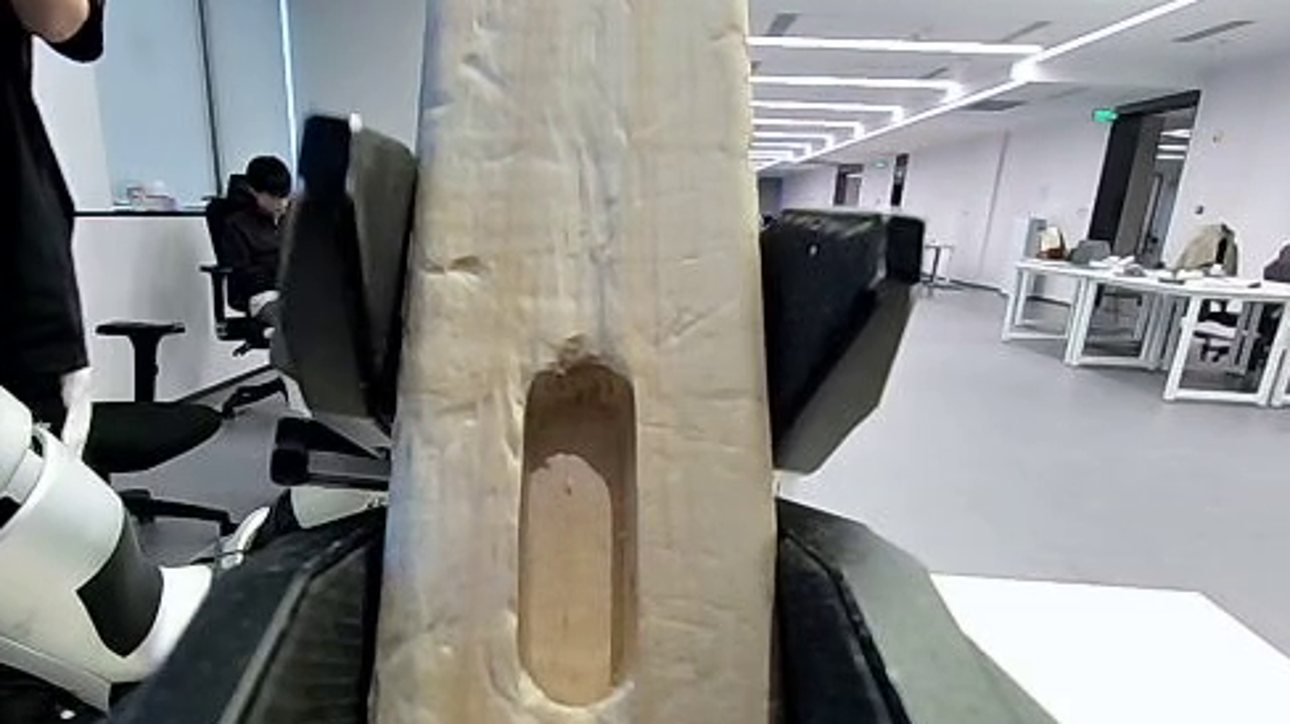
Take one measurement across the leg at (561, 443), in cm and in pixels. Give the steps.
Physical size ≈ 3.8 cm
Edge pixels: (400, 443), (767, 443)
Size in the image = 767 - 400 = 367 px
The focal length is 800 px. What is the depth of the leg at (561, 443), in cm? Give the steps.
Depth = focal length · physical size / size in the image = 800 · 3.8 / 367 = 8.3 cm
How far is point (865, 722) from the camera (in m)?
0.060
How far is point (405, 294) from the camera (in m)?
0.090
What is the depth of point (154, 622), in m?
0.327
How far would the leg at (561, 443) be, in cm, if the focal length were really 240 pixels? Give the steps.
Depth = focal length · physical size / size in the image = 240 · 3.8 / 367 = 2.5 cm
